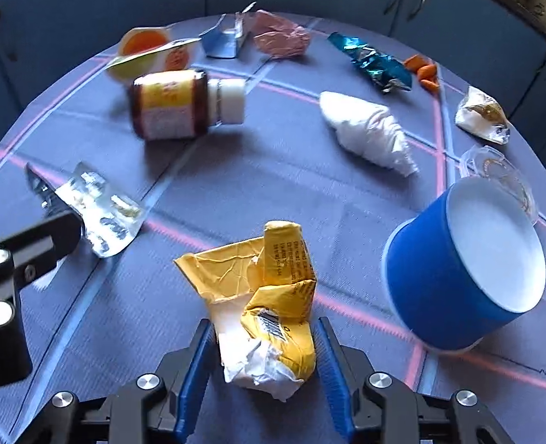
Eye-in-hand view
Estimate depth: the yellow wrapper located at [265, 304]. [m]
0.111 meters

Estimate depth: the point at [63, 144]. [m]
0.177 meters

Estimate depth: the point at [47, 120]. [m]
0.193 meters

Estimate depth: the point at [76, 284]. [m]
0.125 meters

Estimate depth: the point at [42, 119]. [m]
0.194 meters

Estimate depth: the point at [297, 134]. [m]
0.195 meters

